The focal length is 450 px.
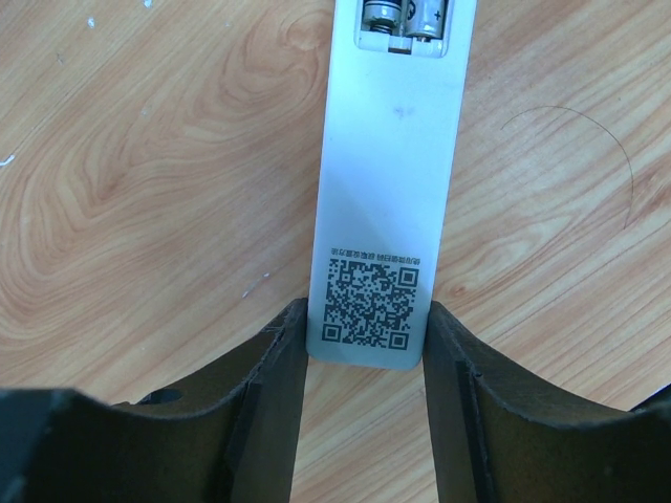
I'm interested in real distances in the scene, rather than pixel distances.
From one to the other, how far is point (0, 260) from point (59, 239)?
22 mm

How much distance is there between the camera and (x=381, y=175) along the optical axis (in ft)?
0.391

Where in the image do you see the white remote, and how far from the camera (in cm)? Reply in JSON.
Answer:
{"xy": [391, 157], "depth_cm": 11.8}

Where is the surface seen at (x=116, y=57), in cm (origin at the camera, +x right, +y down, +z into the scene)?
(-6.5, -5.8, 14.1)

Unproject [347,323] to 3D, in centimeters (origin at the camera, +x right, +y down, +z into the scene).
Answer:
(0.4, 2.1, 13.0)

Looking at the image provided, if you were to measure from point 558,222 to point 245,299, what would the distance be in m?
0.105

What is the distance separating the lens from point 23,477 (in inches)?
1.25

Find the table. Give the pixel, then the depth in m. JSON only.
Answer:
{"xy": [107, 210], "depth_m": 0.152}

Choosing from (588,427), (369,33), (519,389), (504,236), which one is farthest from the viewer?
(504,236)

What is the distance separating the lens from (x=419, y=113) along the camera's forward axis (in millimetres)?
114

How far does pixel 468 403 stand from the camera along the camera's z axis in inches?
3.13

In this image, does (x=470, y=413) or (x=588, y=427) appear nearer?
(x=588, y=427)

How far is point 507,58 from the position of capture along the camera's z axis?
13.0 cm

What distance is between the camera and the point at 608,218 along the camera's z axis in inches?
5.41

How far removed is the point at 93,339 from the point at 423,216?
4.80 inches

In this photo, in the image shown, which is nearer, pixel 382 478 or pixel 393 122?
pixel 393 122

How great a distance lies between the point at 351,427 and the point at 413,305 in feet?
0.200

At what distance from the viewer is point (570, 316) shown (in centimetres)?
14.6

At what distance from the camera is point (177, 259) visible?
0.504 ft
